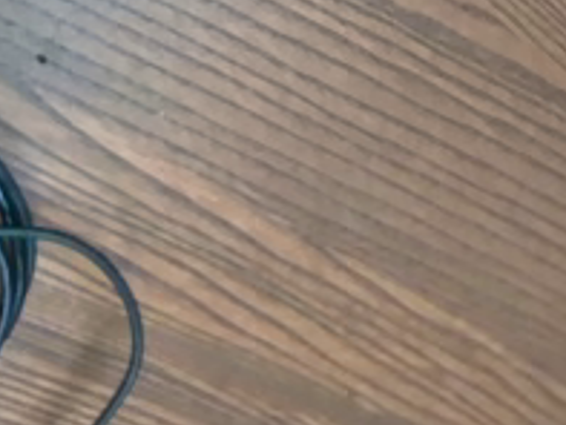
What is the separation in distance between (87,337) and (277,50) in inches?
4.96

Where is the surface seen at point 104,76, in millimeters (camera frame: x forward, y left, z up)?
(322, 60, 47)

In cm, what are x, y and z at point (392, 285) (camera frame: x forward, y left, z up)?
(41.0, -4.8, -3.1)

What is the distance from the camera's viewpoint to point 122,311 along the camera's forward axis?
13.98 inches

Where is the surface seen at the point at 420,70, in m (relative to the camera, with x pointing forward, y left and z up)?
(0.380, -0.057, 0.059)

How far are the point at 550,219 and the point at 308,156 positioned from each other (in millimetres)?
140

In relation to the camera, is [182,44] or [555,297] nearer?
[182,44]

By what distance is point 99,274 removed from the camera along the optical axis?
34.6 centimetres

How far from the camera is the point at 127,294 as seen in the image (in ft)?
1.15

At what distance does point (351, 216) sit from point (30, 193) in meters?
0.13

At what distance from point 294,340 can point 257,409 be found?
3.2cm

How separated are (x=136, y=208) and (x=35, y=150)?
0.04m

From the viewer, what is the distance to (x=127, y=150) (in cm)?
33.5

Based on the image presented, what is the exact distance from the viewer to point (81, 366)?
0.35 metres

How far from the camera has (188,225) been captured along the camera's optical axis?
0.35 m

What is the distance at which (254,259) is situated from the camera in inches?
14.69

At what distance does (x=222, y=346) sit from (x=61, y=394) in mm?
64

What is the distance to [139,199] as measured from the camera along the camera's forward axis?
34.3cm

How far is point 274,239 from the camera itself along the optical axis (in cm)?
37.4
